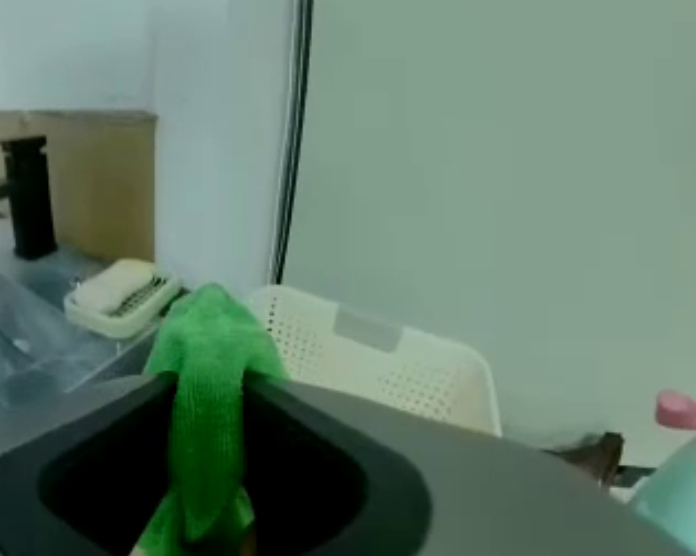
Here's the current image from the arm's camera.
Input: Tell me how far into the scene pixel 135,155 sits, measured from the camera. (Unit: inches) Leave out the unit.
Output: 12.6
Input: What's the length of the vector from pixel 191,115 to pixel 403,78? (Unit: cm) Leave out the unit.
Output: 31.6
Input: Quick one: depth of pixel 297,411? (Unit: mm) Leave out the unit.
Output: 90
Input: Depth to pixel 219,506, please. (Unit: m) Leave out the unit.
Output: 0.096
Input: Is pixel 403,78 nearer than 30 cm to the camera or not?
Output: No
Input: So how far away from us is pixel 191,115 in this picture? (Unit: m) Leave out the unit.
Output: 0.305
